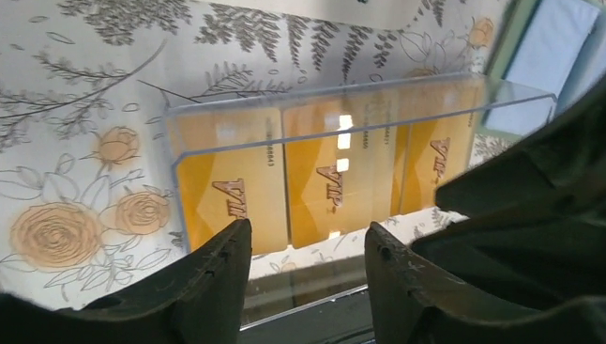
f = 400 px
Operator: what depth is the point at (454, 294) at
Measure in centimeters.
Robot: 7.8 centimeters
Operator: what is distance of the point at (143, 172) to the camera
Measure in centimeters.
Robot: 20.5 centimeters
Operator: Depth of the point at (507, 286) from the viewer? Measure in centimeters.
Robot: 16.2 centimeters
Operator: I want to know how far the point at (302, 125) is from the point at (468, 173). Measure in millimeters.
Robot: 86 millimeters
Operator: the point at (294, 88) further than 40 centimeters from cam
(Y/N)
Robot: N
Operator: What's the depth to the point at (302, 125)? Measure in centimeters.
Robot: 20.7 centimeters
